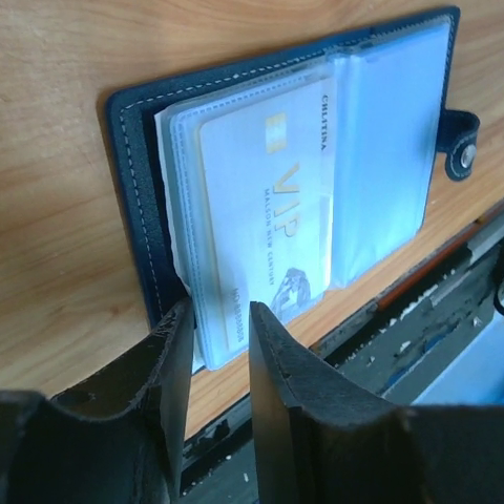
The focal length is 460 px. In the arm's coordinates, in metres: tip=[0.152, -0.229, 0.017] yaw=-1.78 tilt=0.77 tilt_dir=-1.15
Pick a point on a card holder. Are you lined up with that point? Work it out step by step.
Card holder: at (384, 60)
Going straight down, the gripper lands at: (216, 306)
Error right in the image ~ 0.070 m
Error up in the image ~ 0.074 m
Image right, in the arm's axes = (cos(yaw), sin(yaw)) = (cos(-1.78), sin(-1.78)) = (-0.208, -0.978)
Image up, in the arm's axes = (-sin(yaw), cos(yaw)) = (0.978, -0.208)
Move = error right * image right + error up * image up = 0.070 * (-0.208, -0.978) + 0.074 * (0.978, -0.208) = (0.058, -0.084) m
New position = tip + move = (0.152, -0.229) + (0.058, -0.084) = (0.210, -0.313) m
Distance to move = sqrt(0.058**2 + (-0.084)**2) = 0.102 m
Lined up (within 0.02 m)? 0.102 >= 0.02, so no
